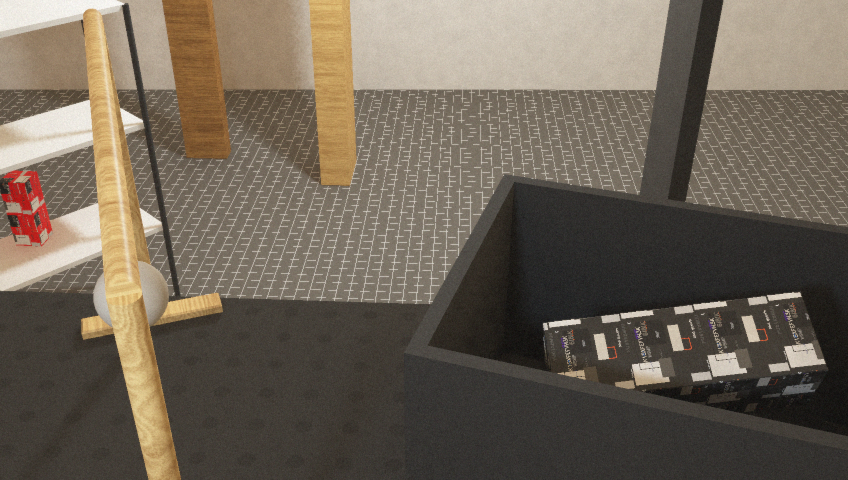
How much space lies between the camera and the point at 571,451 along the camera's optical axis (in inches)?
24.09

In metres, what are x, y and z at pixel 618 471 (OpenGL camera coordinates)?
(0.139, -0.166, -0.607)

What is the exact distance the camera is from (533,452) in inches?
24.59

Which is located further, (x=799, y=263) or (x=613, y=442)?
(x=799, y=263)

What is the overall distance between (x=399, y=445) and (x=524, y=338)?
0.191 meters

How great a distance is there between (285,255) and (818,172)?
213.3 cm

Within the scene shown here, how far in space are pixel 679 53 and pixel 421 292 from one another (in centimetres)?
115.0

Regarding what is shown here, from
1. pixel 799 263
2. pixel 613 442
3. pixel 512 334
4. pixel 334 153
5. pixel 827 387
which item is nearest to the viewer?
pixel 613 442

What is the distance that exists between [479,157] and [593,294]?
2639mm

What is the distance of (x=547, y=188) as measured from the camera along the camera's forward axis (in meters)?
0.836

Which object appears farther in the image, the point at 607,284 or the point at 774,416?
the point at 607,284

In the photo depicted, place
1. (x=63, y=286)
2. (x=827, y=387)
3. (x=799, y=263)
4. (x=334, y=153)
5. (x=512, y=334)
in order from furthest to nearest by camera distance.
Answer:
(x=334, y=153)
(x=63, y=286)
(x=512, y=334)
(x=827, y=387)
(x=799, y=263)

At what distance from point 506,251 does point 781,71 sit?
3.707 metres

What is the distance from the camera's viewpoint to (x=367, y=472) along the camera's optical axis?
0.812 meters

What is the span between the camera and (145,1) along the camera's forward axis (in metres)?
3.887

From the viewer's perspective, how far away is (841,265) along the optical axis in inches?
30.63

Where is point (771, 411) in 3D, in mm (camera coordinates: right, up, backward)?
(332, -164, -811)

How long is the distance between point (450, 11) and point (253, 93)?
1.016 meters

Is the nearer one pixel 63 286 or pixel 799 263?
pixel 799 263

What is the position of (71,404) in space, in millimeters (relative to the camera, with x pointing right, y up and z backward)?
(-370, -173, -891)

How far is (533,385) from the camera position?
59.2 cm

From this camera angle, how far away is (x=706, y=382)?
659 millimetres

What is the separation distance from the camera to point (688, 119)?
5.929 feet
